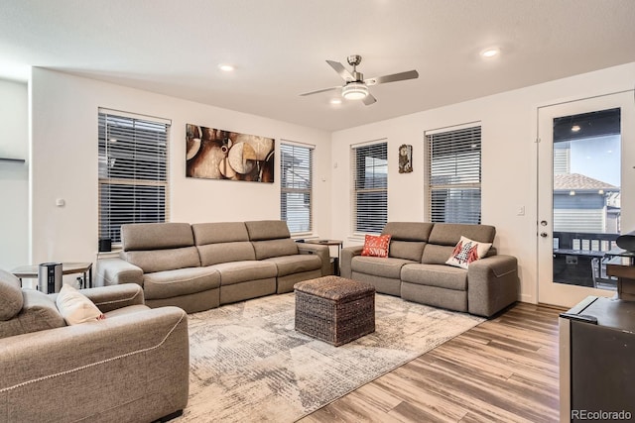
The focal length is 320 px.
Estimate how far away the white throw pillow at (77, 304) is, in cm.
176.5
